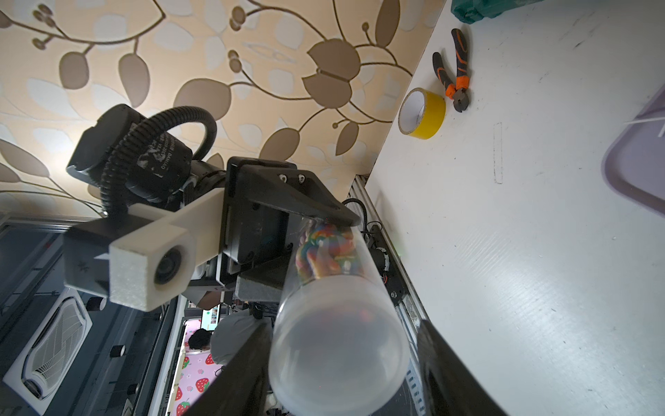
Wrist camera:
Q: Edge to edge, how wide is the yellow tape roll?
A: 9.6 centimetres
